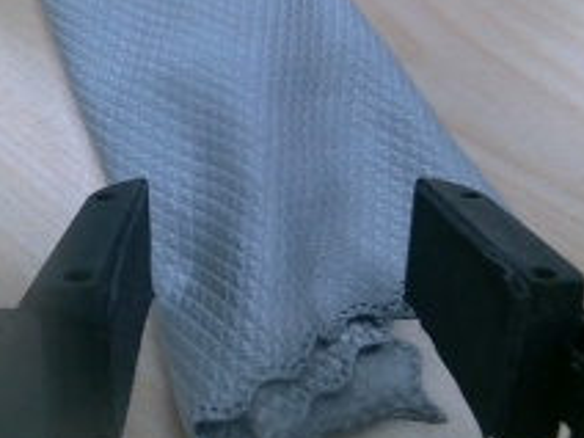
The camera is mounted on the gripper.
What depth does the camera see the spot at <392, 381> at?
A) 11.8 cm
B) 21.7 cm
A
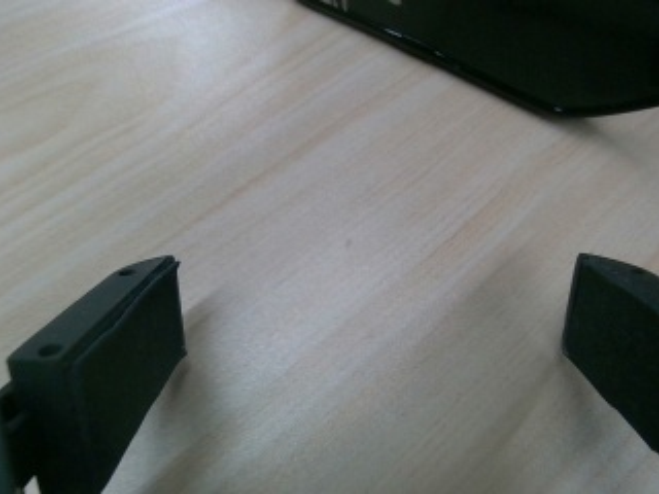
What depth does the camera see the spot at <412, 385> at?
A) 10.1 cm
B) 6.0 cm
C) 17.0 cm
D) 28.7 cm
A
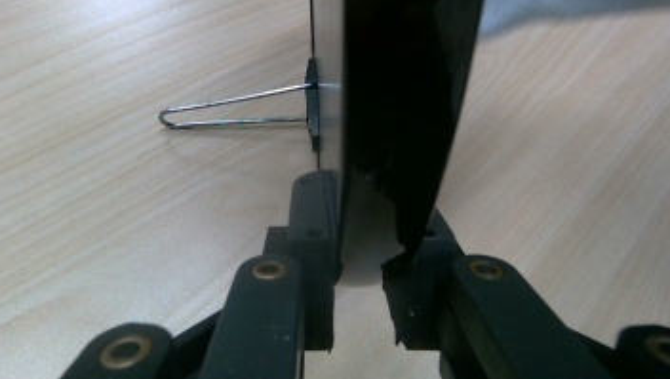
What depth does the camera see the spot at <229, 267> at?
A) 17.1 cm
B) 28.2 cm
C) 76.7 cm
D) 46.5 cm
A
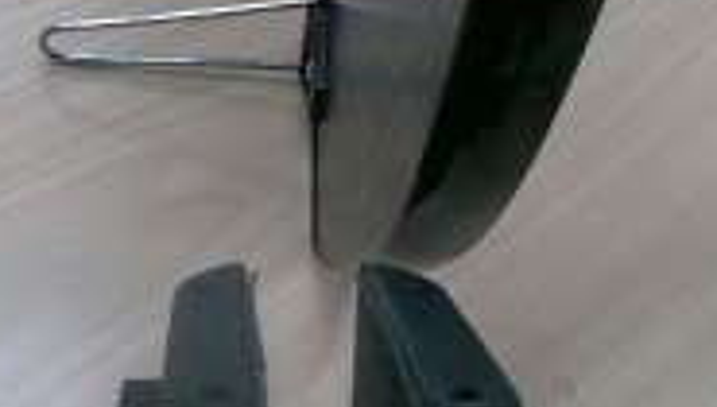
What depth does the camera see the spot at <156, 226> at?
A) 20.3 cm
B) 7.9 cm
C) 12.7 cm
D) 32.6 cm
A
